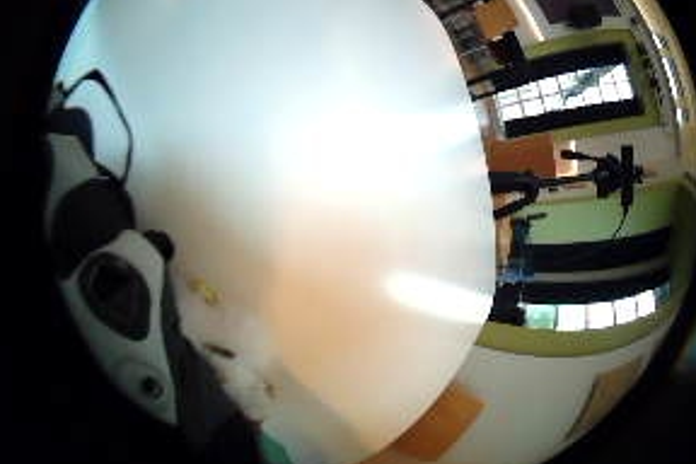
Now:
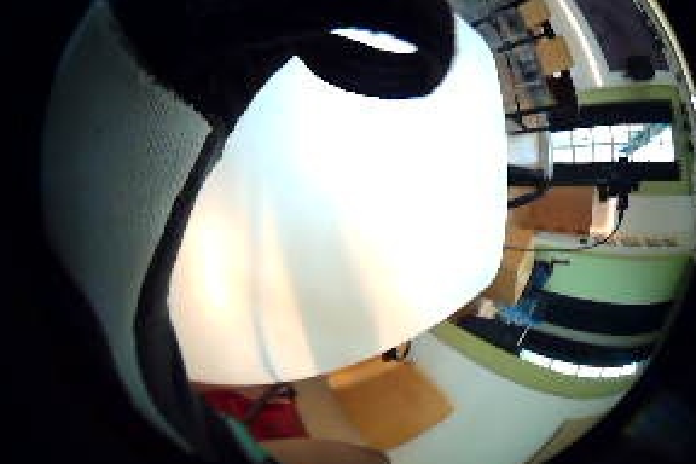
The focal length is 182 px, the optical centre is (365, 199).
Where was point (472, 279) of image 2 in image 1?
[473, 320]
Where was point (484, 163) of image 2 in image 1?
[466, 176]
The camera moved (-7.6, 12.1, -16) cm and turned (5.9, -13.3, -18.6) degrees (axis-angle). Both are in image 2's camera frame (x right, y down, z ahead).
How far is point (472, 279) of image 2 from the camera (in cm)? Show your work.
In image 1: (473, 320)
Lens distortion: too large to triangulate
Estimated depth ≈ 34.6 cm
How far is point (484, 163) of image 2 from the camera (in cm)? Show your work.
In image 1: (466, 176)
Lens distortion: too large to triangulate
Estimated depth ≈ 34.8 cm
